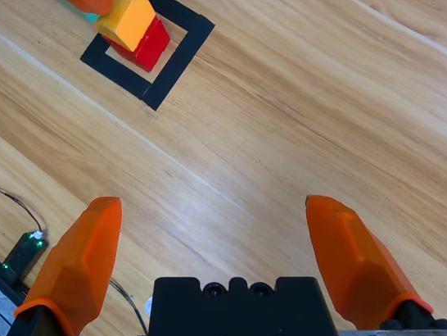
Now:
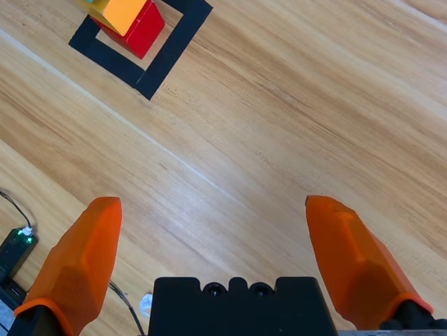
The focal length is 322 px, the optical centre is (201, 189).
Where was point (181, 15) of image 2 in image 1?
[185, 32]
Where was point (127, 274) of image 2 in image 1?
[133, 276]
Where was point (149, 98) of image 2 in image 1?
[155, 109]
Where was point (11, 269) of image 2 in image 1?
[22, 271]
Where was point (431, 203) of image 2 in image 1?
[424, 208]
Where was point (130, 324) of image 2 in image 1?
[135, 326]
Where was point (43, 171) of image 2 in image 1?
[54, 178]
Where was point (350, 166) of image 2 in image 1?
[346, 173]
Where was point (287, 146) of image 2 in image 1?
[286, 153]
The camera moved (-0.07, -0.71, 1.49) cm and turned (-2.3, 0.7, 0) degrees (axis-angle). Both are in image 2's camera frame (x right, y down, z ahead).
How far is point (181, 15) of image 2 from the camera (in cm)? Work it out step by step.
Same point in image 1: (185, 32)
Lens distortion: small
With the camera's turn undone = (185, 32) rotated by (2.3, -0.7, 0) degrees = (181, 16)
Parallax in y = 16 - 15 = 1 px, too small to triangulate
Depth by eye ≈ 29.5 cm
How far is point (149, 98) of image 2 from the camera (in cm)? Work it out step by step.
Same point in image 1: (155, 109)
Lens distortion: small
With the camera's turn undone = (155, 109) rotated by (2.3, -0.7, 0) degrees = (150, 95)
Parallax in y = 95 - 98 = -3 px, too small to triangulate
Depth by eye ≈ 30.2 cm
